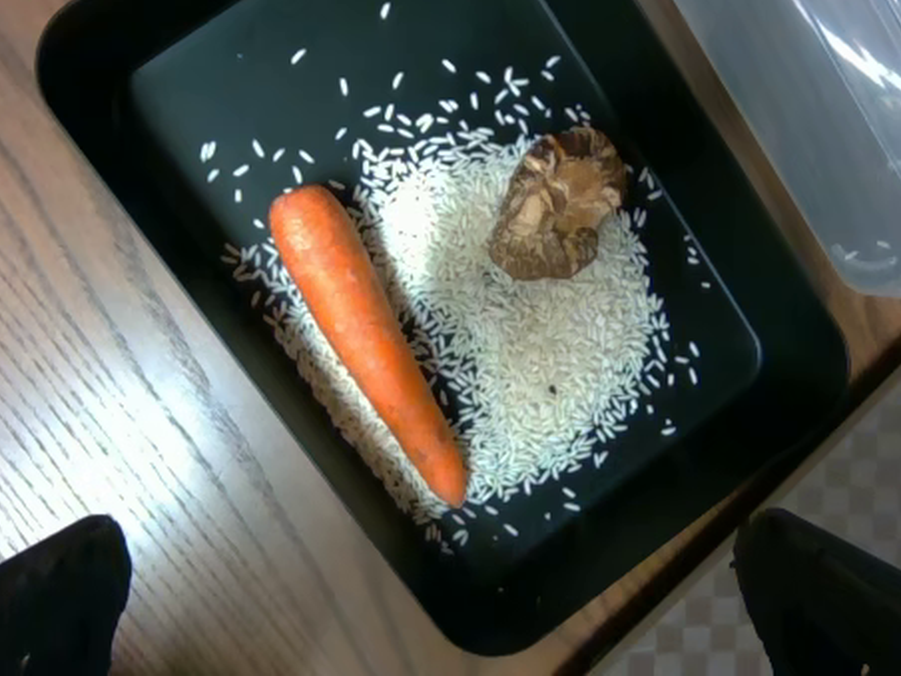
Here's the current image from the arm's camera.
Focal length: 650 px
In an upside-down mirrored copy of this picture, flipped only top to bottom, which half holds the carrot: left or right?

Left

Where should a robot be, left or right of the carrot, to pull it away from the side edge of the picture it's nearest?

Right

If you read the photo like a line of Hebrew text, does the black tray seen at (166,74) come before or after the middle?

After

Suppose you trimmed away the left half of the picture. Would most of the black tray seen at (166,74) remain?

No

